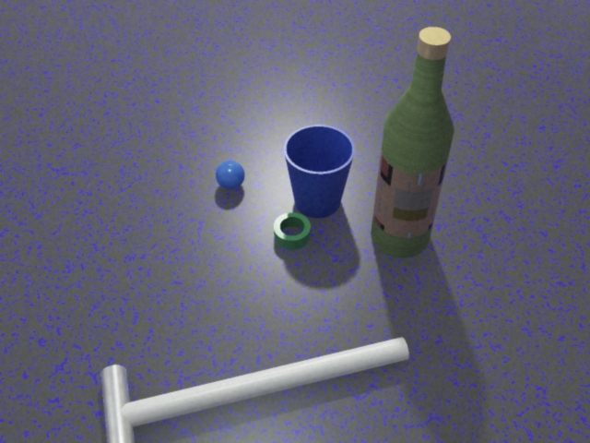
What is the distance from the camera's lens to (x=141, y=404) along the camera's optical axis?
71.4 cm

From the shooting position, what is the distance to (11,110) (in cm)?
105.9

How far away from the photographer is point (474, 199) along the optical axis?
3.064ft

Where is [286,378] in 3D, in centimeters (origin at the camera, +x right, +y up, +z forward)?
(-0.9, -16.8, 73.5)

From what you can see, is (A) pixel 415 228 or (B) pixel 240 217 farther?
(B) pixel 240 217

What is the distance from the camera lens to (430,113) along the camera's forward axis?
0.711 m

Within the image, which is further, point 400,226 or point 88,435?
point 400,226

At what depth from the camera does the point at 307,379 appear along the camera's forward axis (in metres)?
0.740

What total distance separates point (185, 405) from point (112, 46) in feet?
2.261

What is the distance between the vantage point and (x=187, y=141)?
1011mm

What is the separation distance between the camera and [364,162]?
0.981m

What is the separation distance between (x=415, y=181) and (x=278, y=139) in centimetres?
30.4

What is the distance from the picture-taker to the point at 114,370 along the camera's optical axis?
73.9cm

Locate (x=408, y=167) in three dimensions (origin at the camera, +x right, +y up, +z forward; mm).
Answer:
(124, 59, 751)

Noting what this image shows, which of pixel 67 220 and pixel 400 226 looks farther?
pixel 67 220

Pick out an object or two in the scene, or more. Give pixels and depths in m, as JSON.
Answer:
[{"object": "cup", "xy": [318, 156], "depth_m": 0.918}]

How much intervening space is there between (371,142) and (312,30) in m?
0.294

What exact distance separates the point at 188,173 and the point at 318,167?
0.609 feet
